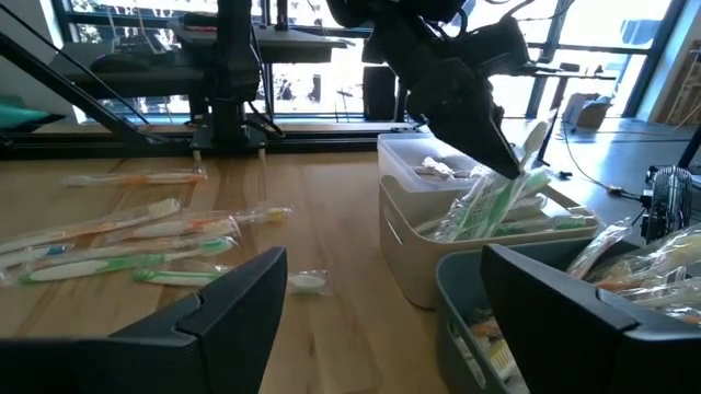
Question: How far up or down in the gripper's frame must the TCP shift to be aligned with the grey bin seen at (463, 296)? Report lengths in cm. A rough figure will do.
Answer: down: 12 centimetres

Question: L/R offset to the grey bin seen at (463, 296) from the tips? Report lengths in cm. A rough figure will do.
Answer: right: 8 centimetres

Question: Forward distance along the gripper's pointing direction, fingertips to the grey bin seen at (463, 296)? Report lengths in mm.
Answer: 148 millimetres

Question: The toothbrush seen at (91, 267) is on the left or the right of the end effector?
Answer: left

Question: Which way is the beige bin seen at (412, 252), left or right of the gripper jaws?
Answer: right

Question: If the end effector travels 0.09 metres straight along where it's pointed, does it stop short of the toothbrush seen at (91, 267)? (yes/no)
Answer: yes

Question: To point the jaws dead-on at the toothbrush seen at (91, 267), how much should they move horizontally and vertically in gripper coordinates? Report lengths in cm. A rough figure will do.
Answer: left: 27 centimetres, down: 13 centimetres

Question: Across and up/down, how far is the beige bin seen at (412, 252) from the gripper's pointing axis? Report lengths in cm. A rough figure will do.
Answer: right: 4 centimetres, down: 10 centimetres

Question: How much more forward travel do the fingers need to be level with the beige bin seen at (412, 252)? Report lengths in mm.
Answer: 174 millimetres

